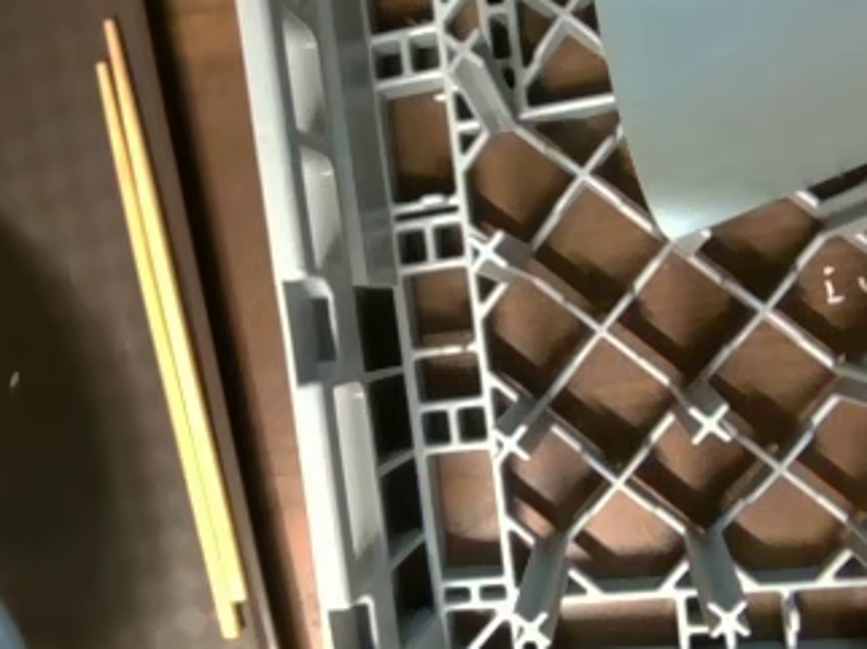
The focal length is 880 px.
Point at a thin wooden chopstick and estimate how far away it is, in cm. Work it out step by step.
Position in the image: (195, 442)
Opposite edges: (108, 63), (238, 633)
Apparent span = sqrt((238 - 108)^2 + (633 - 63)^2) = 585 px
Real span ≈ 23.8 cm
Distance = focal length * real span / apparent span = 880 * 23.8 / 585 = 35.8 cm
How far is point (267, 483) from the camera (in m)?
0.358
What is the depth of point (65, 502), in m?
0.379
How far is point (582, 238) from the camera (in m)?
0.316
